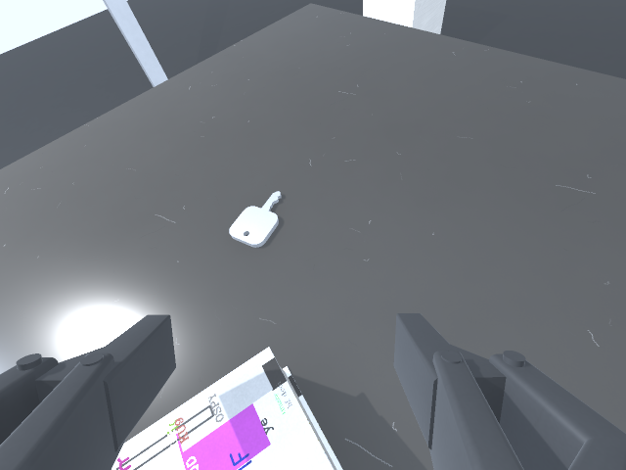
Prompt: Which is farther from the spot the photo was taken from, point (491,219) or point (487,19)?
Response: point (487,19)

Prompt: What distance is the key @ (256,223) from the camera at in m? Roughly is fine. Leave out the unit.
Response: 0.20

Prompt: What's the z-distance of point (495,45) from the camera in m? Roughly is fine. Leave out the unit.
Response: 1.89

Prompt: Depth of point (320,96) from the viewer in m? Roughly is fine. Leave out the unit.
Response: 0.28

Prompt: Length of the straight line joining the key @ (256,223) and point (487,19) in m? Roughly is fine. Leave out the unit.
Response: 2.68

Prompt: For this photo, is point (464,238) or point (539,301) closer to the camera?
Response: point (539,301)

